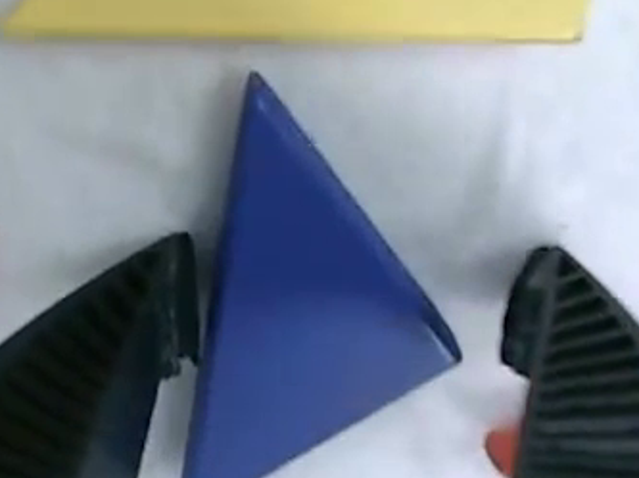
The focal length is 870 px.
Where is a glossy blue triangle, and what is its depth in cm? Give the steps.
Position in the image: (323, 331)
Edge pixels: (213, 296), (452, 334)
Span in pixels = √((452 − 213)² + (334 − 296)²) = 242 px
True span ≈ 3.4 cm
Distance from the camera = focal length × true span / span in pixels = 870 × 3.4 / 242 = 12.2 cm
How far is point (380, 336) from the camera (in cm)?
12.0
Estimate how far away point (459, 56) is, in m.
0.11
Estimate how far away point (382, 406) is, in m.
0.12
